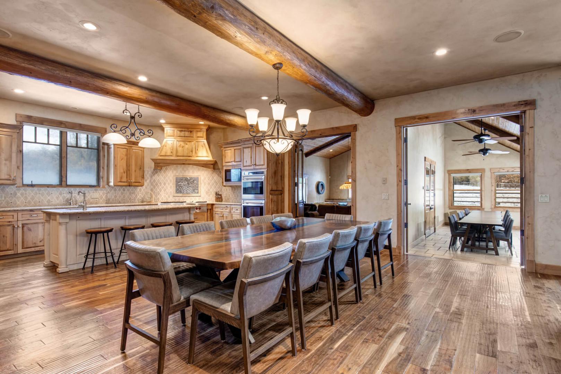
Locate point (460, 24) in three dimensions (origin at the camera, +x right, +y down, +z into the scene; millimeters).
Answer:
(1864, -1688, 2953)

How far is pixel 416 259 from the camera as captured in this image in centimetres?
500

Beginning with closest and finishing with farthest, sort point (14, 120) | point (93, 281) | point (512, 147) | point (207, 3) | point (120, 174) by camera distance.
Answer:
1. point (207, 3)
2. point (93, 281)
3. point (14, 120)
4. point (120, 174)
5. point (512, 147)

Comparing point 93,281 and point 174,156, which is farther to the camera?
point 174,156

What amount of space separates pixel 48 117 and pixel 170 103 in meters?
3.00

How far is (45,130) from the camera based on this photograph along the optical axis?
6062mm

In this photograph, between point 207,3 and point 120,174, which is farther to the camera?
point 120,174

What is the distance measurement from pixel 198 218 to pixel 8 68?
4.79 metres

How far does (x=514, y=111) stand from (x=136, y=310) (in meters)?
5.72

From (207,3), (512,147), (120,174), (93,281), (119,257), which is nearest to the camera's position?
(207,3)

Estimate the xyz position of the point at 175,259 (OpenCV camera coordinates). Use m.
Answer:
(-0.78, 0.54, 2.13)

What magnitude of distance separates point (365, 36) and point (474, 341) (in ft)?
10.2

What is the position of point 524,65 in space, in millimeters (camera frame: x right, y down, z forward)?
(3424, -1699, 3992)

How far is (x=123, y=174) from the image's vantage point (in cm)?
709

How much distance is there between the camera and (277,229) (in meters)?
3.38

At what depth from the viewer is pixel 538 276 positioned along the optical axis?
13.2 ft

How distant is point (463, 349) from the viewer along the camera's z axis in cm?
220

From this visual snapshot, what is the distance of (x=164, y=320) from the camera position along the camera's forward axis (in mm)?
1876

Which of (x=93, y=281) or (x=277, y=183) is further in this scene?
(x=277, y=183)

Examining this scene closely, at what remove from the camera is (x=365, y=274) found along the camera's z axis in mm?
4023

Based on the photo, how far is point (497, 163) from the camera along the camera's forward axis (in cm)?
1020

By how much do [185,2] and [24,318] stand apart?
323cm

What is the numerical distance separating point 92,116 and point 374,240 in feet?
22.4
